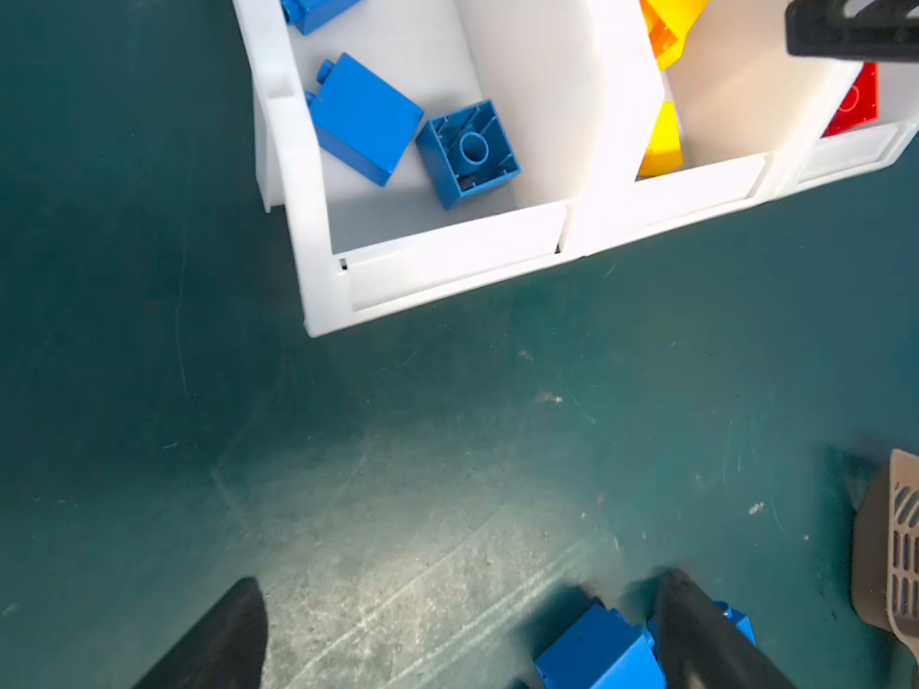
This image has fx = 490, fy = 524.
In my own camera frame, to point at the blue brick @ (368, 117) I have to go up.
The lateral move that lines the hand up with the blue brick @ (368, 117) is 3.4 centimeters left.
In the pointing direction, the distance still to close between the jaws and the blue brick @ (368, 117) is 14.2 centimeters.
